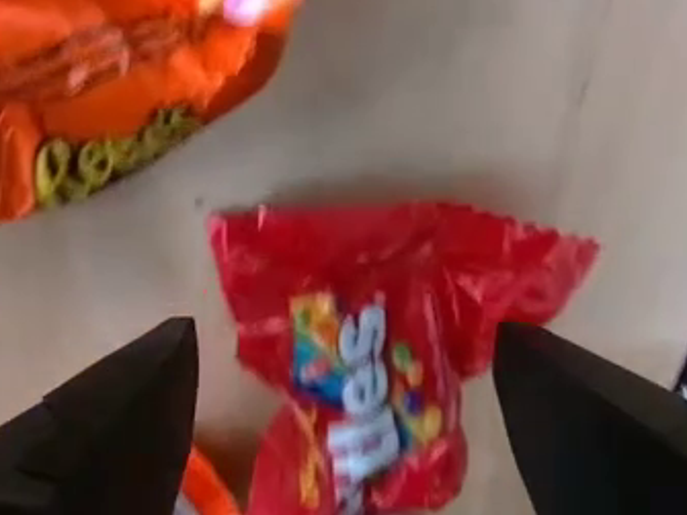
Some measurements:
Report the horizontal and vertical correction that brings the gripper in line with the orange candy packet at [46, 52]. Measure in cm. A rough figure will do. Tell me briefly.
About 4 cm left and 5 cm up.
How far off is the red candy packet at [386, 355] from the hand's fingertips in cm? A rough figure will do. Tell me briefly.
About 1 cm straight-line.
